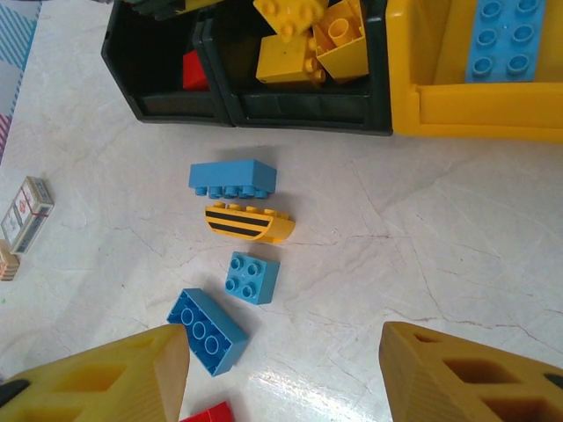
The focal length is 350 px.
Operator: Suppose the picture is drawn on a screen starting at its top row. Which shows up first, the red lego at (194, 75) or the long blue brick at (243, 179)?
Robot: the red lego
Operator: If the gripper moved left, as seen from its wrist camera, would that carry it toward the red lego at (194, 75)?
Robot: yes
